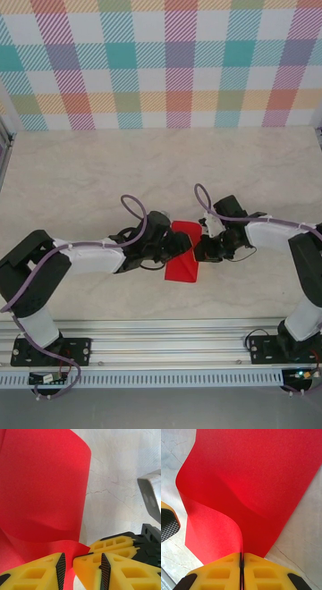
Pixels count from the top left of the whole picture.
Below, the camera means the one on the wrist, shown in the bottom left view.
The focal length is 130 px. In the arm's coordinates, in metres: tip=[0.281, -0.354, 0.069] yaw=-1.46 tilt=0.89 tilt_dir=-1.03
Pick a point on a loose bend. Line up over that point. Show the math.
Loose bend: pixel (40, 485)
Spot straight below the gripper: (46, 543)
Error right in the image: about -0.002 m
Error up in the image: about 0.053 m
Image right, in the arm's axes = (cos(yaw), sin(yaw)) = (cos(-1.46), sin(-1.46)) = (0.111, -0.994)
Image up, in the arm's axes = (-sin(yaw), cos(yaw)) = (0.994, 0.111)
Move = error right * image right + error up * image up = -0.002 * (0.111, -0.994) + 0.053 * (0.994, 0.111) = (0.052, 0.008) m
Target = tip + move = (0.281, -0.354) + (0.052, 0.008) = (0.333, -0.346) m
Distance to move = sqrt(0.052^2 + 0.008^2) = 0.053 m
Lined up before the move (within 0.02 m)? 0.053 >= 0.02, so no
